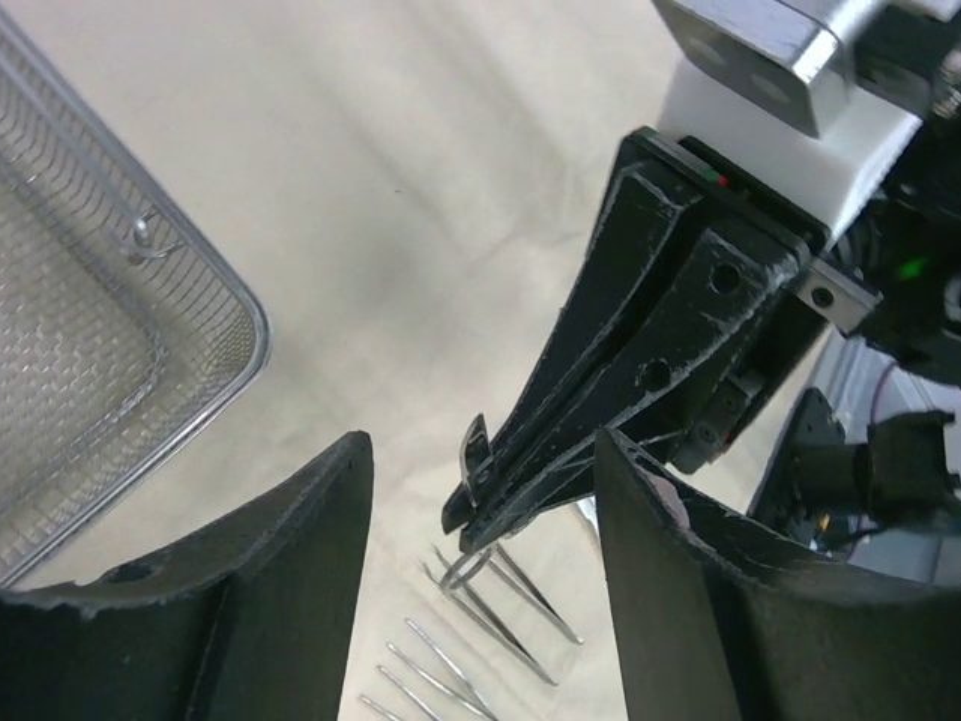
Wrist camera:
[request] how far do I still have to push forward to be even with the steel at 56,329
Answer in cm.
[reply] 10.4
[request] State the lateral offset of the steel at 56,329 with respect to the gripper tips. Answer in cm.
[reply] 18.1 to the left
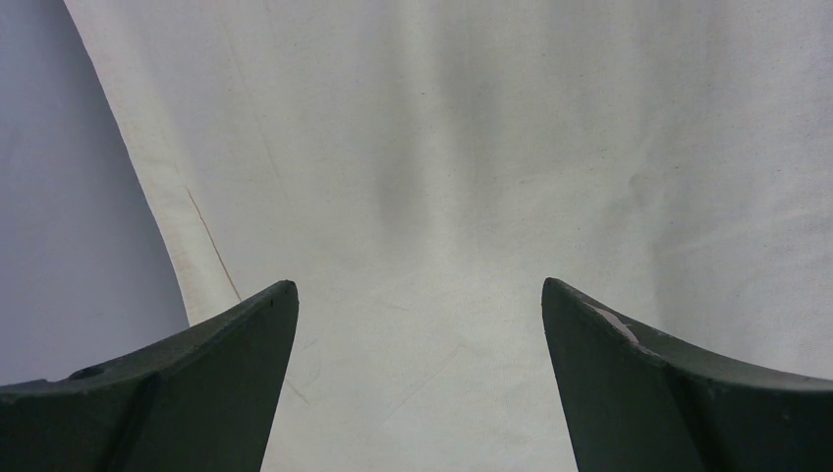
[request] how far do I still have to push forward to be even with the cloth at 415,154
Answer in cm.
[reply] 8.8
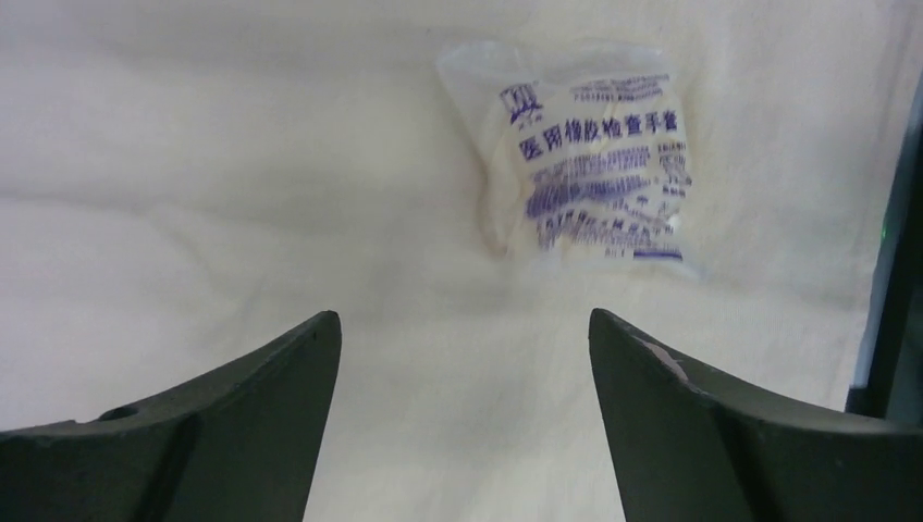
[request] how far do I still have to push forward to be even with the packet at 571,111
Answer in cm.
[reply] 5.8
